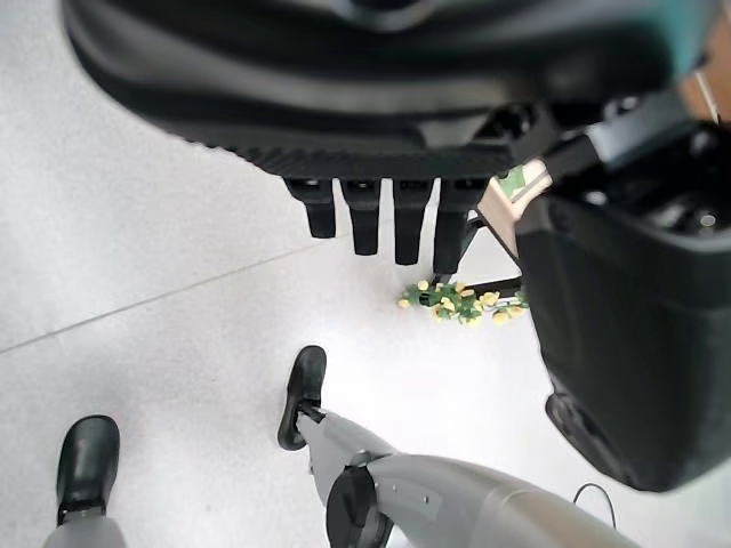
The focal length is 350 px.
ok so the surface at (500, 56) and the surface at (10, 109), which one is further away from the camera in this shot Answer: The surface at (10, 109) is farther.
The surface at (276, 510) from the surface at (500, 56), distance? A rough figure will do. Answer: approx 30 inches
I'm trying to figure out if the surface at (284, 151) or the surface at (255, 287) is closer to the camera. Which? Answer: Closer: the surface at (284, 151)
